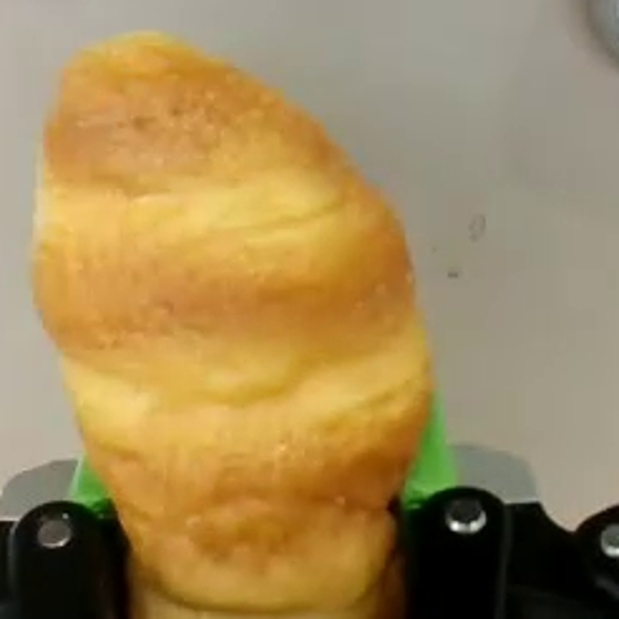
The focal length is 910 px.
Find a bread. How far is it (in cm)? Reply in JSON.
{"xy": [232, 343], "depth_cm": 9.7}
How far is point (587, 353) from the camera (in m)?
0.40
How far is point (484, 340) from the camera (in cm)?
39.3
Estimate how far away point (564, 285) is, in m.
0.39
